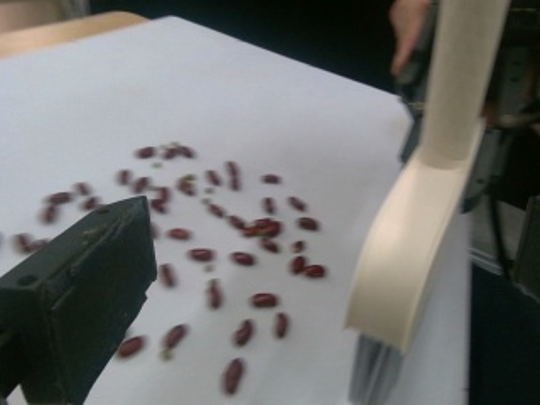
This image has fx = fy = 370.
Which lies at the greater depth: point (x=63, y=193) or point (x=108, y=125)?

point (x=108, y=125)

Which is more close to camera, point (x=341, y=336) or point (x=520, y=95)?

point (x=520, y=95)

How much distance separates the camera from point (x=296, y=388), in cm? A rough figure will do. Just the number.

19

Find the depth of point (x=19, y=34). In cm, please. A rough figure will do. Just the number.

50

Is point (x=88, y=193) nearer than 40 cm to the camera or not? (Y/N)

Y

